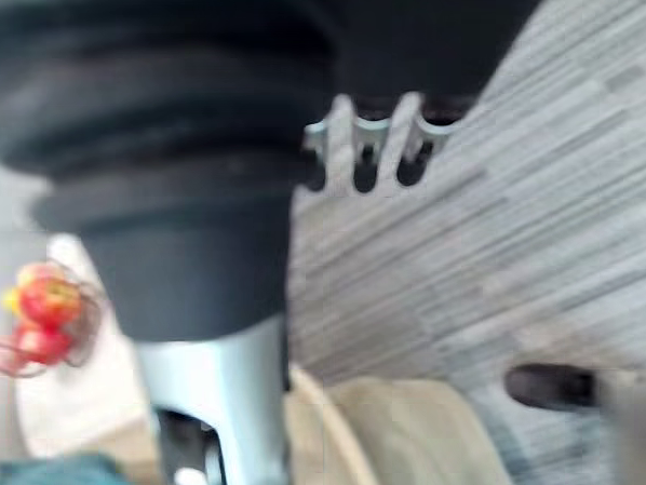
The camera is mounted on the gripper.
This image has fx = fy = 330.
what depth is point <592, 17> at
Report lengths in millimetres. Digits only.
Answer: 674
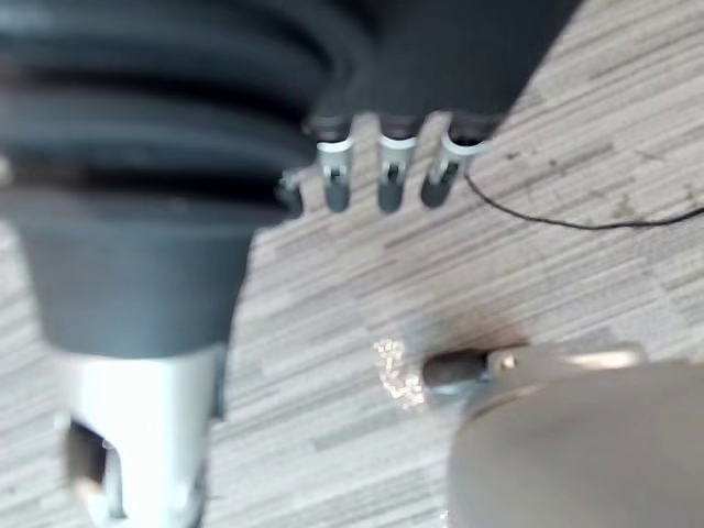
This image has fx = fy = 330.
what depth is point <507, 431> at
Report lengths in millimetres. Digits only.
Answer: 221
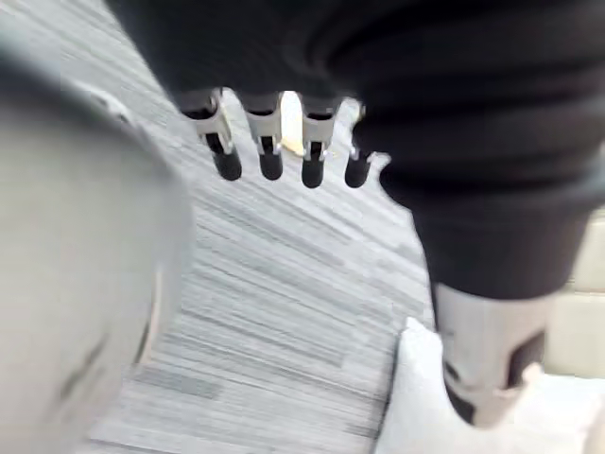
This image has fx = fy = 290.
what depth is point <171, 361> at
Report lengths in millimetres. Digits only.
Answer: 508
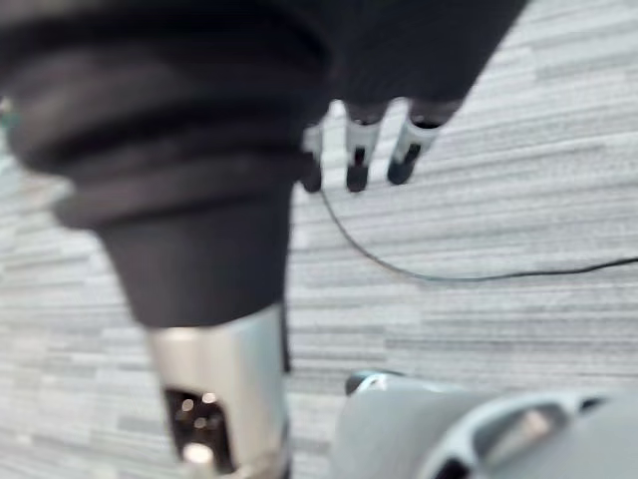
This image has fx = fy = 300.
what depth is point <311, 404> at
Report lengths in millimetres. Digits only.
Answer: 587
